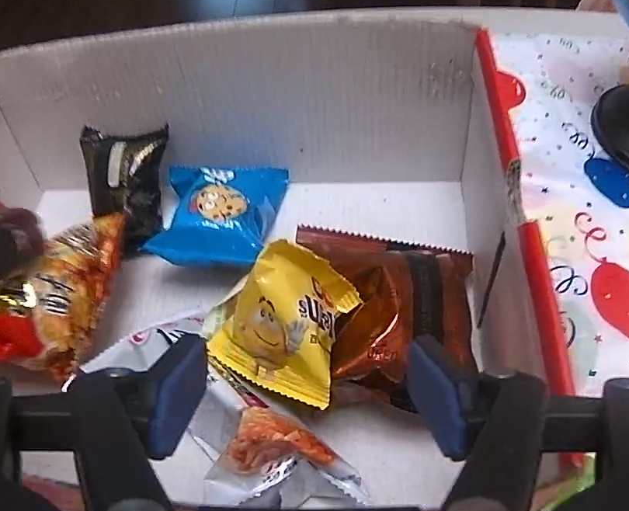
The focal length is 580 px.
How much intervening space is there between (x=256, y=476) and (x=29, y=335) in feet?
0.390

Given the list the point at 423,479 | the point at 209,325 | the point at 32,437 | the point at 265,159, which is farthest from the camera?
the point at 265,159

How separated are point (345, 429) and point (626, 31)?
411 mm

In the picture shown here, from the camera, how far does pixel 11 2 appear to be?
7.114 feet

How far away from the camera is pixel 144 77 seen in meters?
0.288

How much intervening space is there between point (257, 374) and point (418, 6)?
1810mm

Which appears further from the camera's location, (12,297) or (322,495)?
(12,297)

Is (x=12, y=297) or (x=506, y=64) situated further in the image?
(x=506, y=64)

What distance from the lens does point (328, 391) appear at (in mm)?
208

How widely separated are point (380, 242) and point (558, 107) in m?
0.198

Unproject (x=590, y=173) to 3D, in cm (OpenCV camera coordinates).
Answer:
(17.2, -4.9, 32.9)

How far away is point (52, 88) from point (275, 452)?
0.753 feet

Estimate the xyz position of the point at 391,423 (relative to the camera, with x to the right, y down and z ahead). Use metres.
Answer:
(0.034, 0.075, 0.250)

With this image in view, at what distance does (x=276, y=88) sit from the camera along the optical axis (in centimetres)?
29.1

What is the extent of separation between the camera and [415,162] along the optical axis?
324mm

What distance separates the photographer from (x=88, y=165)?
0.308 m

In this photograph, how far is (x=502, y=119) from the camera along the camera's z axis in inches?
8.52

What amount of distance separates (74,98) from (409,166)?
195mm

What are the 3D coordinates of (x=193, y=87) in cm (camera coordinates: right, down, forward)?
(-6.4, -8.8, 29.2)

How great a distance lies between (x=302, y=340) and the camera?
208 millimetres

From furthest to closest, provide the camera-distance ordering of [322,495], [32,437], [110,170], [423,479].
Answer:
[110,170] > [423,479] > [322,495] > [32,437]

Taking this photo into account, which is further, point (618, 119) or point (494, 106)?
point (618, 119)

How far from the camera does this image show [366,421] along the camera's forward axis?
0.826 feet
